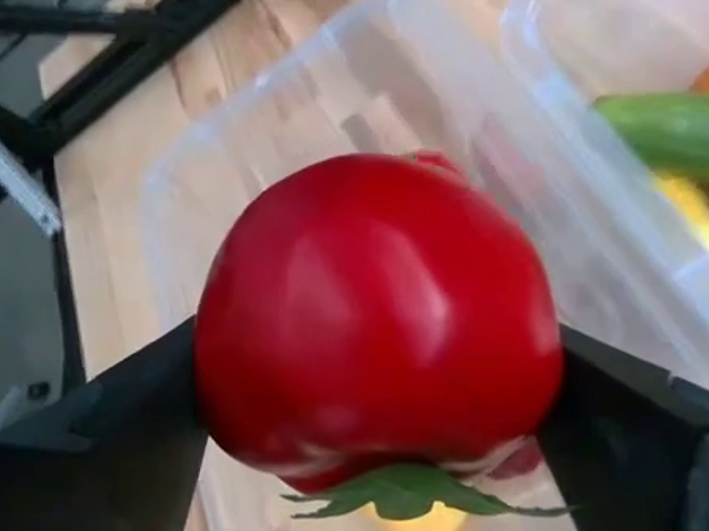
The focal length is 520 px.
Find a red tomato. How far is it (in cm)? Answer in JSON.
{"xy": [378, 356], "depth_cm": 6.9}
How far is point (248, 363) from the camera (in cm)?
7.7
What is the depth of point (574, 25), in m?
0.365
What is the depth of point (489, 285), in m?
0.073
